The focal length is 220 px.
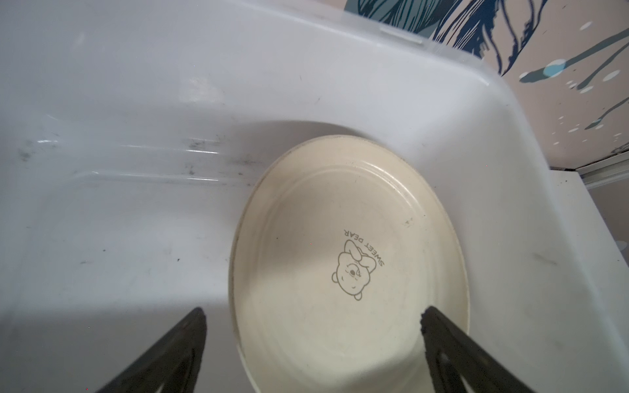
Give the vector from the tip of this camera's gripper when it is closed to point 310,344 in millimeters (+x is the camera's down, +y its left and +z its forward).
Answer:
(47, 1, 58)

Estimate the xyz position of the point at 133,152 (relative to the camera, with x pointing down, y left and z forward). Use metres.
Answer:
(-0.034, 0.168, 0.206)

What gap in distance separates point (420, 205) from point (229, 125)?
190 mm

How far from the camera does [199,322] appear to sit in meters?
0.089

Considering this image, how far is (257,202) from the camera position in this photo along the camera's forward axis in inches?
5.75

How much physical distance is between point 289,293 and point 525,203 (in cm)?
18.1

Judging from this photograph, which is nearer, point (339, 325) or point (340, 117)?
point (339, 325)

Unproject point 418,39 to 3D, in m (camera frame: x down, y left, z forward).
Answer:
(-0.109, -0.080, 0.169)

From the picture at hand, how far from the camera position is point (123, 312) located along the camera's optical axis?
173 mm

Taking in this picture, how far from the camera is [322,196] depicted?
181 millimetres

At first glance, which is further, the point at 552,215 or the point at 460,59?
the point at 460,59

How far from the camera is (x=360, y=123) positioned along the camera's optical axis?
0.216m

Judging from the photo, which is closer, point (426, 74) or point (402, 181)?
point (426, 74)

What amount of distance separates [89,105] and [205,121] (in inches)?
3.12

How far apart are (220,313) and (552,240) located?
0.828ft

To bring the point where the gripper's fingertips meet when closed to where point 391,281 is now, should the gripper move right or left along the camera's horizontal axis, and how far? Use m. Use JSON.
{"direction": "right", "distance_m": 0.068}

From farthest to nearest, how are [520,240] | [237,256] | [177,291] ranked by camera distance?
[177,291], [520,240], [237,256]

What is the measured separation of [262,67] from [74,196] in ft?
0.630

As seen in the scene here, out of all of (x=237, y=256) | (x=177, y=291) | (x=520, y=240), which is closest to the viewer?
(x=237, y=256)

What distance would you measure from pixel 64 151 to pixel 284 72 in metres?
0.203

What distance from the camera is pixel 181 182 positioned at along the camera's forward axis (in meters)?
0.218

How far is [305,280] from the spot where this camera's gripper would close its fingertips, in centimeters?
6.9

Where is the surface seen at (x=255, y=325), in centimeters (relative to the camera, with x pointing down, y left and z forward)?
(7.4, 3.5, 13.1)

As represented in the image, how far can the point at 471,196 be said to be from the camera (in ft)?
0.644

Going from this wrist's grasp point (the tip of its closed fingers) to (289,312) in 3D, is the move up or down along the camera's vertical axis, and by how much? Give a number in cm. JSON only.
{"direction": "down", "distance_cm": 2.6}

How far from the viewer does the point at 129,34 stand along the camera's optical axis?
0.129 m

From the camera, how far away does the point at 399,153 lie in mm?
256
